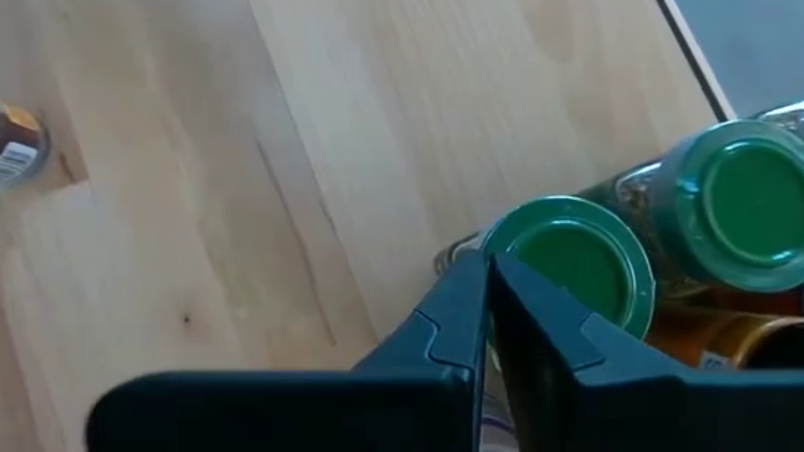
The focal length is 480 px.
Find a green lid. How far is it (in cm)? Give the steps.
Position in the image: (562, 232)
Opposite edges: (512, 211), (653, 290)
Size in pixels = √((653 - 512)² + (290 - 211)²) = 162 px
Physical size ≈ 4.0 cm
Depth = focal length × physical size / size in pixels = 480 × 4.0 / 162 = 11.9 cm
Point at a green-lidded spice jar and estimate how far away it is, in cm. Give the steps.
Position in the image: (728, 207)
Opposite edges: (682, 141), (758, 290)
Size in pixels = √((758 - 682)² + (290 - 141)²) = 167 px
Physical size ≈ 4.1 cm
Depth = focal length × physical size / size in pixels = 480 × 4.1 / 167 = 11.8 cm
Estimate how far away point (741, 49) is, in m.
1.20
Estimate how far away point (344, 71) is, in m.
0.23
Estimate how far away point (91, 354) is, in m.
0.24
